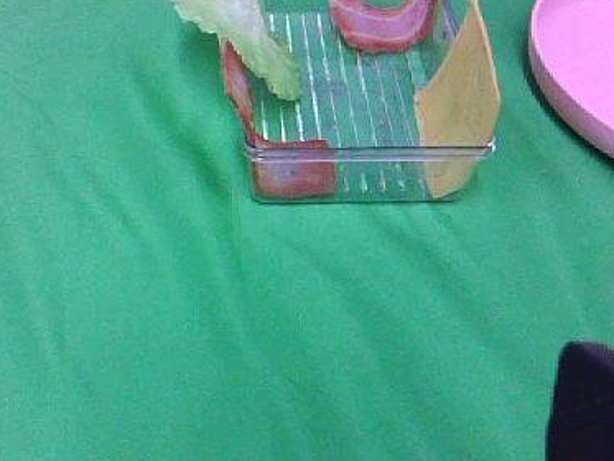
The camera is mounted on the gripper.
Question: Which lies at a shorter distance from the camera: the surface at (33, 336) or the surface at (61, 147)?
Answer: surface at (33, 336)

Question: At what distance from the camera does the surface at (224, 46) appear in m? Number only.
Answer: 0.46

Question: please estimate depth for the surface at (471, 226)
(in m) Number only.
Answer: 0.46

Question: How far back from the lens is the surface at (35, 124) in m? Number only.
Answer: 0.48

